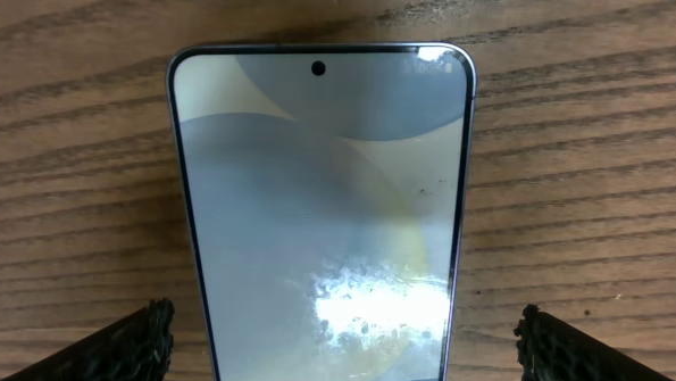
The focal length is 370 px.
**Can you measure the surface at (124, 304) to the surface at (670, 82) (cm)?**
Roughly 17.3 centimeters.

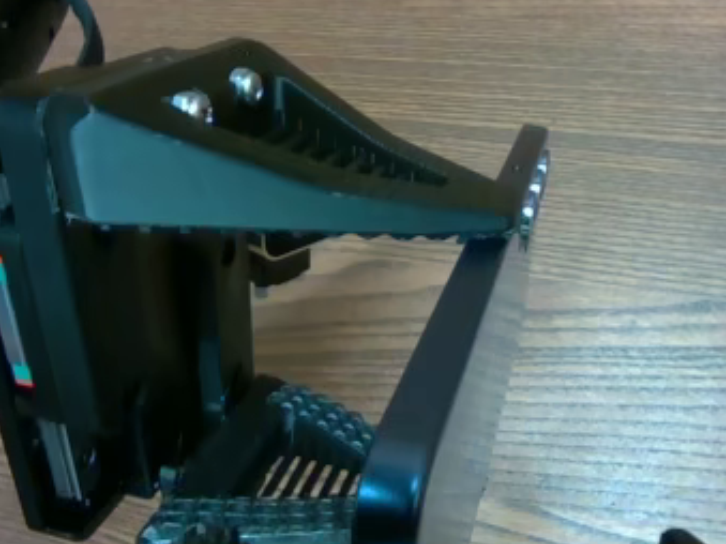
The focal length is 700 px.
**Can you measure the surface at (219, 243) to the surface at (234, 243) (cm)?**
Roughly 0.7 centimeters.

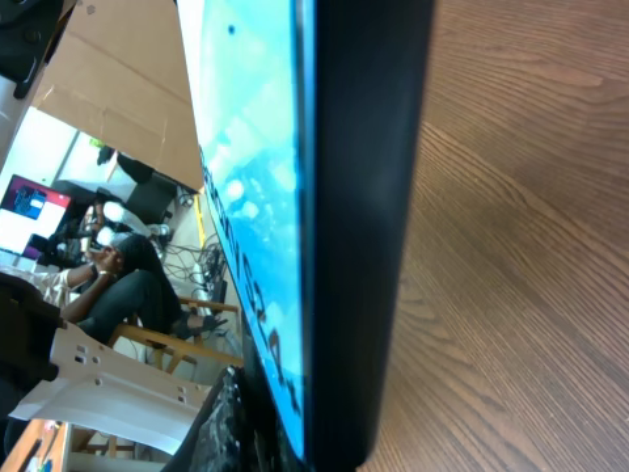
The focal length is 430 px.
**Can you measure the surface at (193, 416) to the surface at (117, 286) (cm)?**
Roughly 146.6 centimeters.

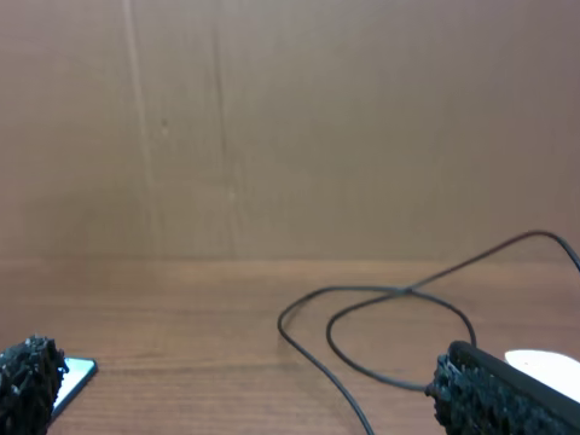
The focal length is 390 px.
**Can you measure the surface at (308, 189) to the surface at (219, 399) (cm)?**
Roughly 34.4 centimeters.

